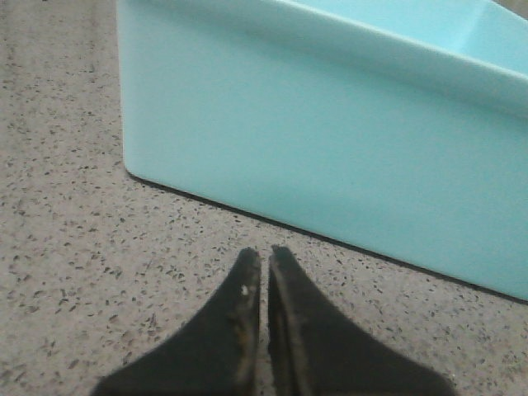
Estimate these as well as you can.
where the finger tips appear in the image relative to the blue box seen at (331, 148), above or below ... Below.
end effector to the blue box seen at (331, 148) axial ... 6 cm.
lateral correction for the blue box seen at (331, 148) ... Right.
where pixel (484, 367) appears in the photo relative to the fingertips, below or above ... Below.
